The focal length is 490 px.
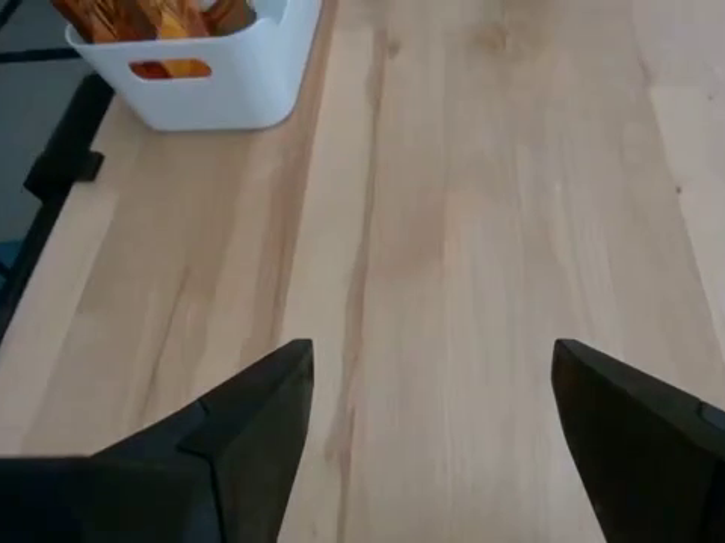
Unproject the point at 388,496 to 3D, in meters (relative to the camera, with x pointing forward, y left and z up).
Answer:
(0.235, -0.013, -0.109)

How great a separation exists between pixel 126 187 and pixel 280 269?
14.7cm

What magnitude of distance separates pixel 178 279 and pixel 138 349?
0.049 m

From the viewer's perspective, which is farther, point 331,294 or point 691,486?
point 331,294

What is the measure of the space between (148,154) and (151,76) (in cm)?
6.3

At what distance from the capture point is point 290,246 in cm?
31.5

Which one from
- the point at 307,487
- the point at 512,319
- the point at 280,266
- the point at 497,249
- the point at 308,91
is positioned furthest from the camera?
the point at 308,91

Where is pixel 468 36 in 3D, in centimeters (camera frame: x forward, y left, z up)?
(38.3, -8.5, 18.6)

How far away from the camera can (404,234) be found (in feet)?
1.000

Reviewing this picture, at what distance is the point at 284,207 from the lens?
331mm

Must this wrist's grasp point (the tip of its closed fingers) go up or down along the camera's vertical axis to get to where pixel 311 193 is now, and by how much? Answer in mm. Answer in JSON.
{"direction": "up", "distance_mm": 71}

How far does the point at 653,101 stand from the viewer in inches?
12.61

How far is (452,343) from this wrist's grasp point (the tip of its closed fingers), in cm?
16.2

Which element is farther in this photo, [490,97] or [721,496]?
[490,97]

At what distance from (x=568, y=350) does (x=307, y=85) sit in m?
0.342

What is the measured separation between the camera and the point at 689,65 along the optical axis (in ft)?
1.082

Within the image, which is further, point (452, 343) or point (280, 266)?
point (280, 266)

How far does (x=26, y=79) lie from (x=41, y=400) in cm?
203.2

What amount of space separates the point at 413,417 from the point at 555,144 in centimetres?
20.1

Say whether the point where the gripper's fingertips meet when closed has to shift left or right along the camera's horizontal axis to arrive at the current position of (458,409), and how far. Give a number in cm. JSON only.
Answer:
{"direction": "right", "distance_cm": 3.3}

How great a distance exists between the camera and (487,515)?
0.731 feet

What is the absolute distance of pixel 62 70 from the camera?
1841 millimetres

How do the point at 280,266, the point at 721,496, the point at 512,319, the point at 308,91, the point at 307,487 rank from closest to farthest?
the point at 721,496 → the point at 307,487 → the point at 512,319 → the point at 280,266 → the point at 308,91

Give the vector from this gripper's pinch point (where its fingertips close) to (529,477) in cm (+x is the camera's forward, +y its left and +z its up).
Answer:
(11.9, -6.3, -7.9)

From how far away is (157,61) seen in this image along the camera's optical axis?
1.071ft

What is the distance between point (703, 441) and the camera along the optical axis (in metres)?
0.061

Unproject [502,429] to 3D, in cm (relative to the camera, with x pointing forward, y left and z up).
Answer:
(24.0, -7.0, -7.8)
